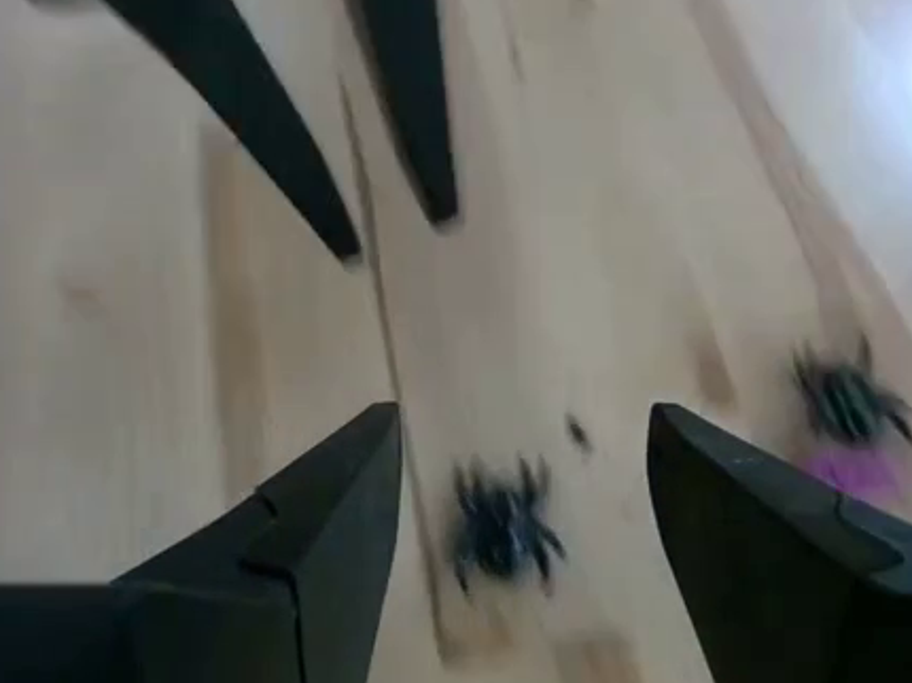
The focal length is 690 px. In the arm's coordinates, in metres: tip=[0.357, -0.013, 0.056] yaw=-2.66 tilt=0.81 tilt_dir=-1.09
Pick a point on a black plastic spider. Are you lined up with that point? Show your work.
Black plastic spider: at (501, 541)
Spot straight below the gripper: (514, 517)
Offset right in the image ≈ -0.003 m
Offset up in the image ≈ -0.005 m
Image right, in the arm's axes = (cos(yaw), sin(yaw)) = (cos(-2.66), sin(-2.66)) = (-0.886, -0.463)
Image up, in the arm's axes = (-sin(yaw), cos(yaw)) = (0.463, -0.886)
Move = offset right * image right + offset up * image up = -0.003 * (-0.886, -0.463) + (-0.005) * (0.463, -0.886) = (0.000, 0.006) m
New position = tip + move = (0.357, -0.013) + (0.000, 0.006) = (0.357, -0.007) m
Distance to move = sqrt(0.000^2 + 0.006^2) = 0.006 m
Lined up (within 0.02 m)? 0.006 < 0.02, so yes
